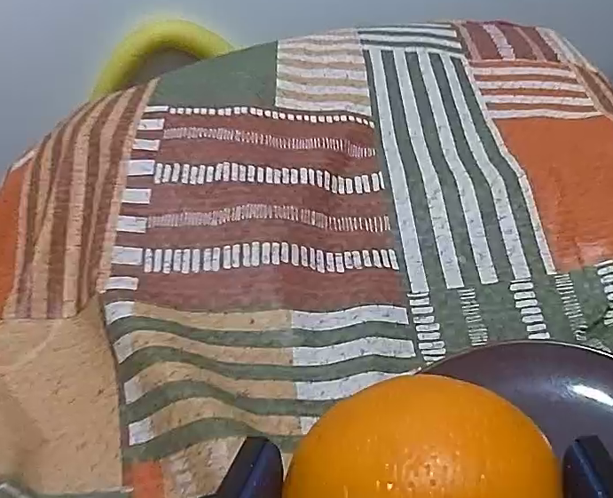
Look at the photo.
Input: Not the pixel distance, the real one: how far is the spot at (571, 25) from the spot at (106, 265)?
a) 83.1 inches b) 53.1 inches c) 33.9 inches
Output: b
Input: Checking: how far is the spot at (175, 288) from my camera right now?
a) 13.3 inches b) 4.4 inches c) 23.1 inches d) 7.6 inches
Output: a
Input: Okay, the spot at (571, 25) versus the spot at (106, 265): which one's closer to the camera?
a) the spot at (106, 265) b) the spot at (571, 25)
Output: a
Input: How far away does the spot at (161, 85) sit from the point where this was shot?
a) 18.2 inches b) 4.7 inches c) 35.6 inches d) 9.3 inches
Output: a
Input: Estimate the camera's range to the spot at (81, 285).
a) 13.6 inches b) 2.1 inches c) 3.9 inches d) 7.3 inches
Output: a
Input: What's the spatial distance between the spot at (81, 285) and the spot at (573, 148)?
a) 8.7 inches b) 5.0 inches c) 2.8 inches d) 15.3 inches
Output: d
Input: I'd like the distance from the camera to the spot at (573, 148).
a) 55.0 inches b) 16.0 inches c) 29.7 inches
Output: b
